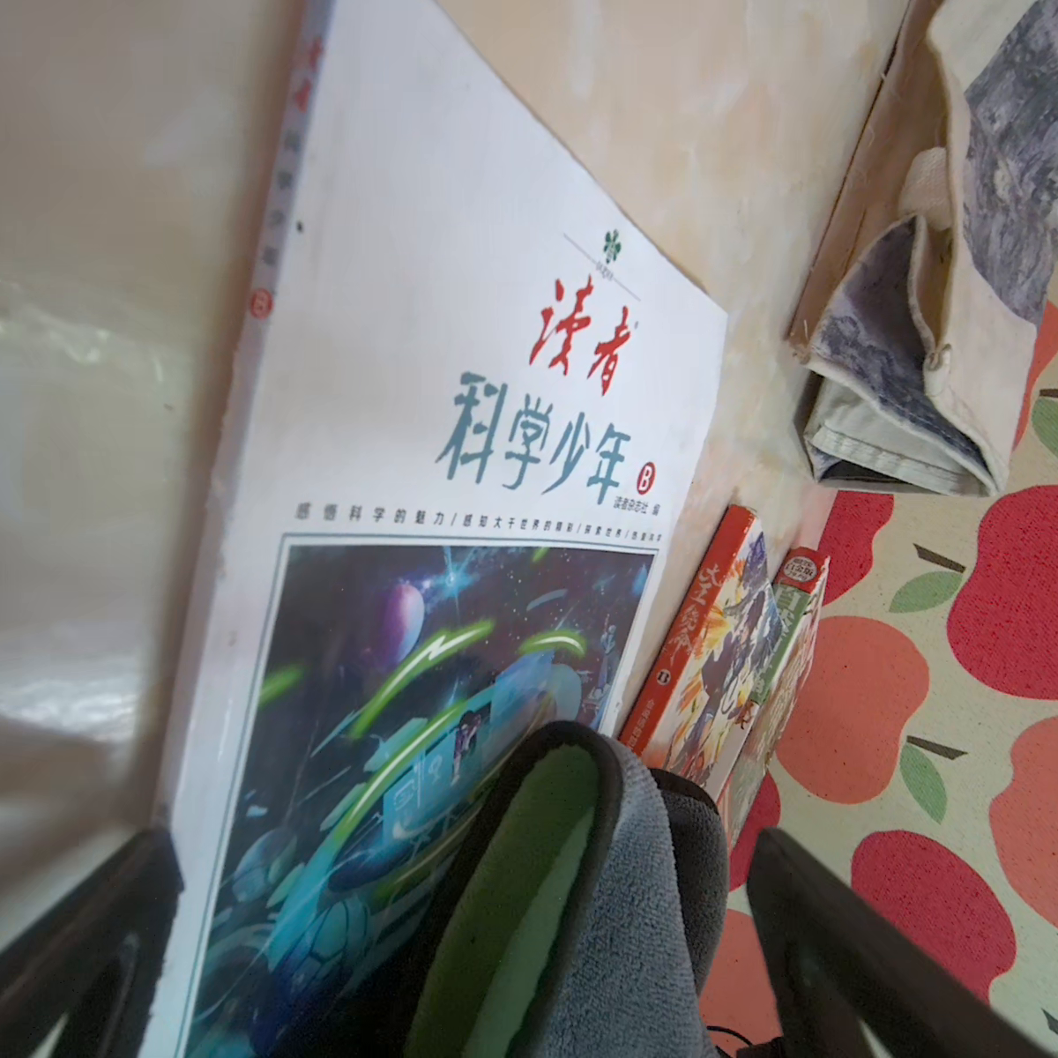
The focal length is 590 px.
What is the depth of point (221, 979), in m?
0.13
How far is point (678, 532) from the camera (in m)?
0.27
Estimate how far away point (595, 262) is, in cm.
15.7
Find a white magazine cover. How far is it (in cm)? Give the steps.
Position in the image: (476, 380)
Endpoints: (360, 981), (527, 110)
Size in pixels = √((527 - 360)² + (981 - 110)²) = 887 px
Physical size ≈ 20.9 cm
Distance from the camera = focal length × physical size / size in pixels = 590 × 20.9 / 887 = 13.9 cm
